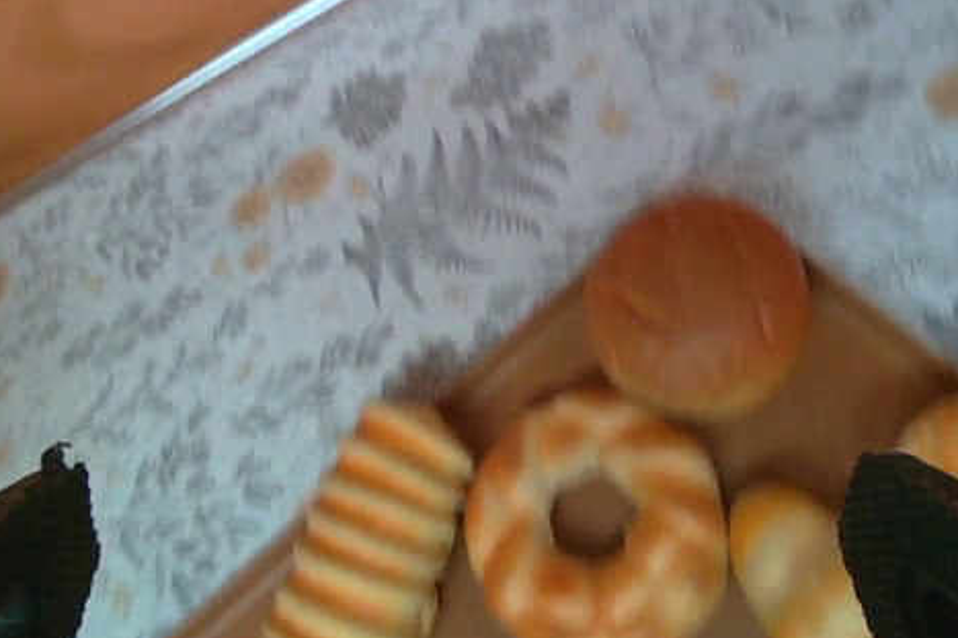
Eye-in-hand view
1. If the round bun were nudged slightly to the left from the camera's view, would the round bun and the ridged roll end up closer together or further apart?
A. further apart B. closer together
B.
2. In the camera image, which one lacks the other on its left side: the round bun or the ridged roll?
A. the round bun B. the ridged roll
B.
